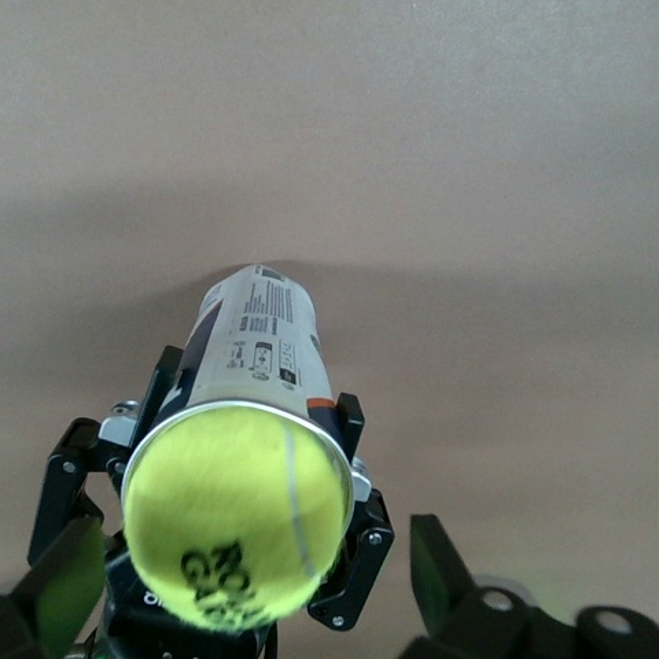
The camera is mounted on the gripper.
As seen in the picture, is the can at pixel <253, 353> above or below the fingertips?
Above.
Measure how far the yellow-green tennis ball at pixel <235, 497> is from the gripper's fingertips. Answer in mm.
15mm.
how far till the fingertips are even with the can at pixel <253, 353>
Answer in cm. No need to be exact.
4cm.
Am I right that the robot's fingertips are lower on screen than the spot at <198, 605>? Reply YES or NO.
NO.
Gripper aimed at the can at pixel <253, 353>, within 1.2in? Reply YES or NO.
NO.
